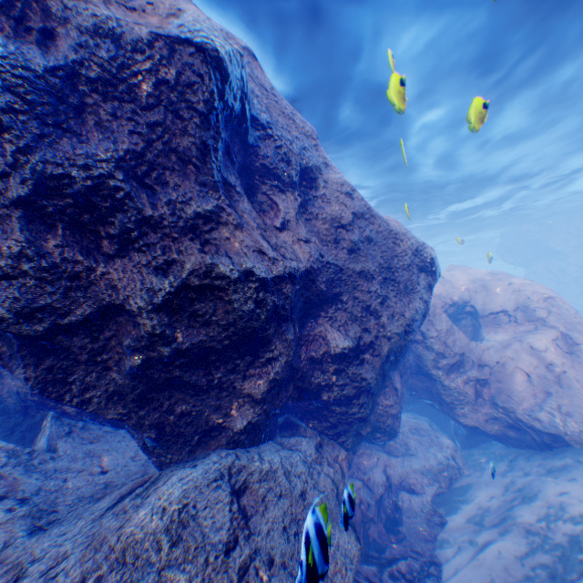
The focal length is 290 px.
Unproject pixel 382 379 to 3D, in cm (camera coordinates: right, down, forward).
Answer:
(195, 189, 626)

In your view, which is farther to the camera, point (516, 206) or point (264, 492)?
point (516, 206)

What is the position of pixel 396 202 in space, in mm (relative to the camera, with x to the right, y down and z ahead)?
(7320, -6179, 20281)

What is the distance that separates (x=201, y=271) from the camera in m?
3.16

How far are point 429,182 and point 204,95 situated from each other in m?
17.7

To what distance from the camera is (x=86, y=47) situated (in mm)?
2762

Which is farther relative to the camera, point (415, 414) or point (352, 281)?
point (415, 414)

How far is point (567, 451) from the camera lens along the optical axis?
672 centimetres

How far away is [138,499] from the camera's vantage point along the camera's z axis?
10.6 feet

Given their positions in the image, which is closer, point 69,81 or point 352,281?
point 69,81

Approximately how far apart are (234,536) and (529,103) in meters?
16.4

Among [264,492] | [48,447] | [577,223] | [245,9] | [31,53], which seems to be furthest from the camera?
[577,223]

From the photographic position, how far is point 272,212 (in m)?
4.65

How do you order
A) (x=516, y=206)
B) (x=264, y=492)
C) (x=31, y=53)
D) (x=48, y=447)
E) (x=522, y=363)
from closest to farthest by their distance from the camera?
(x=31, y=53), (x=264, y=492), (x=48, y=447), (x=522, y=363), (x=516, y=206)

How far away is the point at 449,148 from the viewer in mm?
14070

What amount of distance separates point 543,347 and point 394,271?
560cm

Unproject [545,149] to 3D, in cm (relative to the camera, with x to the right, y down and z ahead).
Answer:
(1329, -742, 1527)

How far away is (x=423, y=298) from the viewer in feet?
21.6

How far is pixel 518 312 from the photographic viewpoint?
970cm

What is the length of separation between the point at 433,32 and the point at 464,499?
40.1ft

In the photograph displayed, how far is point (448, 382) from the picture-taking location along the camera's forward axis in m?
8.22

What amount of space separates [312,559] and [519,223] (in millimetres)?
37891

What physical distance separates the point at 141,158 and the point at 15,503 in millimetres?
4195
